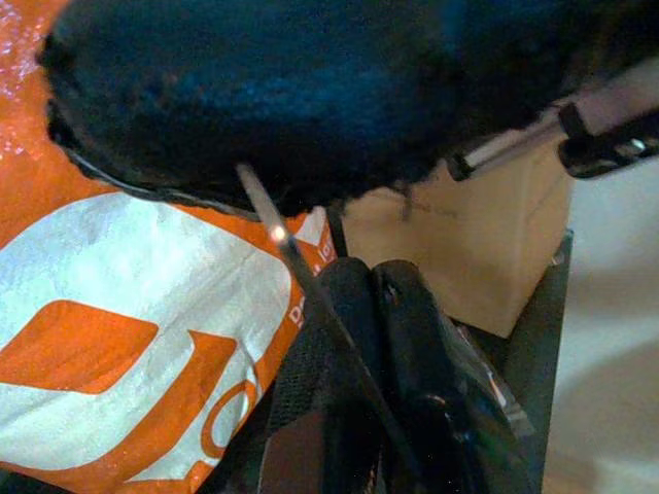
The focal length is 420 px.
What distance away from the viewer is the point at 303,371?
62mm

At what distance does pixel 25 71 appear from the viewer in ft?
0.612

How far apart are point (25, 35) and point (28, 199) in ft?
0.242

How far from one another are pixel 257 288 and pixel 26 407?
0.160 m

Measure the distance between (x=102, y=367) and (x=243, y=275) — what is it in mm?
110

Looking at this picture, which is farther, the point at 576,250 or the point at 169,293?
the point at 576,250

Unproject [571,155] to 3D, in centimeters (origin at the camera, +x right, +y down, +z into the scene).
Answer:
(5.8, -2.3, 9.9)

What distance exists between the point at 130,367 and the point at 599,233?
0.505m

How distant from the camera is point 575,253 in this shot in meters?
0.518

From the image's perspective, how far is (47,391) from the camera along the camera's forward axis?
0.229m

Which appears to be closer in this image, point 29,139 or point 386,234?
point 29,139

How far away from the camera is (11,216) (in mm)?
196

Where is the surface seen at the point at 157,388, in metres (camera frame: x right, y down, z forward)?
(-0.115, 0.091, 0.270)

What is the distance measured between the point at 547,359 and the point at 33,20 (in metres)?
0.413

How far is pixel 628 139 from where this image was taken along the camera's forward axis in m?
0.085

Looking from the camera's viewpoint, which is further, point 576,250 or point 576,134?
point 576,250

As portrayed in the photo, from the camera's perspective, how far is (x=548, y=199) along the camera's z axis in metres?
0.357

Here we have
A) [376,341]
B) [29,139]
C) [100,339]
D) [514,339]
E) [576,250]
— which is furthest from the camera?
[576,250]

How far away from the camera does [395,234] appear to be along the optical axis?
37.8cm

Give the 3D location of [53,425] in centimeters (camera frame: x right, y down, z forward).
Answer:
(-16.2, 10.2, 23.9)

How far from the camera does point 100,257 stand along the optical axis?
22.7 cm

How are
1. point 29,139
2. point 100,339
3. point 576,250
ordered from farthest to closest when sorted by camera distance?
point 576,250, point 100,339, point 29,139

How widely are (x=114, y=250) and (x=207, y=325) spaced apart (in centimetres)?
8.8
